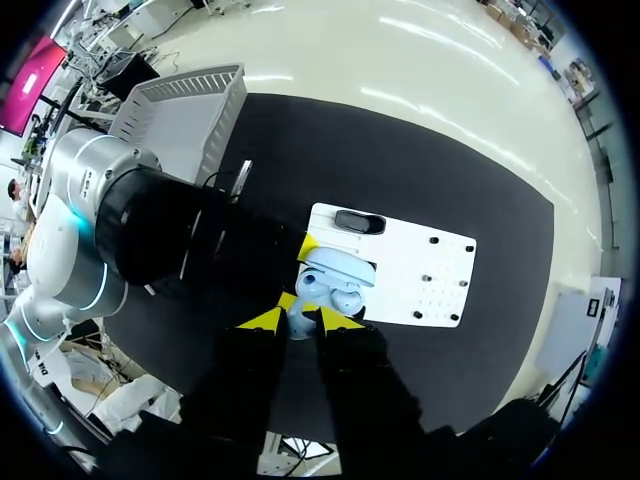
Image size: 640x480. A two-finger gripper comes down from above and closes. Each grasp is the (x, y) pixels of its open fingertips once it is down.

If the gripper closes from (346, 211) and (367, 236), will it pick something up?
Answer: No

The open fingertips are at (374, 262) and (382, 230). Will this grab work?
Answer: No

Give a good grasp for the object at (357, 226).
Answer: [[353, 240], [359, 208]]

